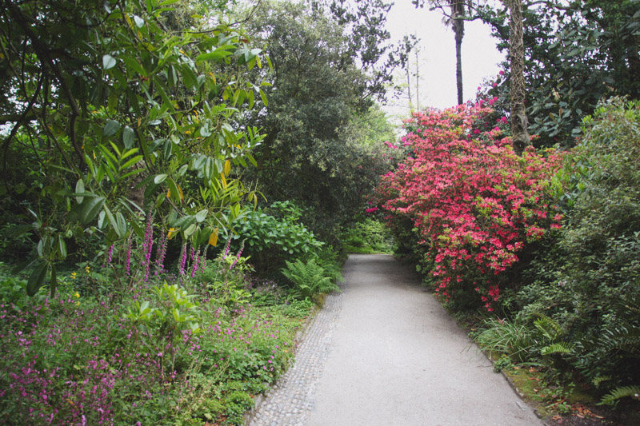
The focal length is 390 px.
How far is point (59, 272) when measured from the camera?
17.1ft

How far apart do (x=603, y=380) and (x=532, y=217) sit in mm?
2575

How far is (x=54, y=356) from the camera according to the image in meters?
2.50

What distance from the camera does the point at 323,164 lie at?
8328 mm

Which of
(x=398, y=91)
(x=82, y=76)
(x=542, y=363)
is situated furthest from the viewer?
(x=398, y=91)

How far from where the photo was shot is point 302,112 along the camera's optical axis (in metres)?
8.54

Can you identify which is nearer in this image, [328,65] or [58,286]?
[58,286]

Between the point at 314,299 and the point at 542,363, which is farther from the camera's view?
the point at 314,299

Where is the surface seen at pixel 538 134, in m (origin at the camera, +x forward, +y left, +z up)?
(8.52, -4.84, 1.73)

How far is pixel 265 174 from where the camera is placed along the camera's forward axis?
31.8 feet

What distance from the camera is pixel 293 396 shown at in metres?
3.73

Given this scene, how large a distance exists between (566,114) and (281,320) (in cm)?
711

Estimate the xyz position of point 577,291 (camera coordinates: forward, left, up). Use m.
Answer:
(3.73, -2.49, -0.76)

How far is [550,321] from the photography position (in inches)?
154

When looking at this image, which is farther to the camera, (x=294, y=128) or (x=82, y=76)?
(x=294, y=128)

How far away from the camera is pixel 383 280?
382 inches

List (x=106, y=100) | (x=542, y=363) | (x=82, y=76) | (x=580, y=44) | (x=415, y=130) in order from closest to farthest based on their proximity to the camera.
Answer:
1. (x=82, y=76)
2. (x=106, y=100)
3. (x=542, y=363)
4. (x=580, y=44)
5. (x=415, y=130)

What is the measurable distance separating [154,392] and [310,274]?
444cm

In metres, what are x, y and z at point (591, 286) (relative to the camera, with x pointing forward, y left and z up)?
(3.60, -2.54, -0.69)

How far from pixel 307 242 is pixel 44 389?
5.47m

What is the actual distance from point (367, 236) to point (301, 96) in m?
10.9

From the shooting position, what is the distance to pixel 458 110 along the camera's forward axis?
28.8ft

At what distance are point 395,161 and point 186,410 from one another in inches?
379
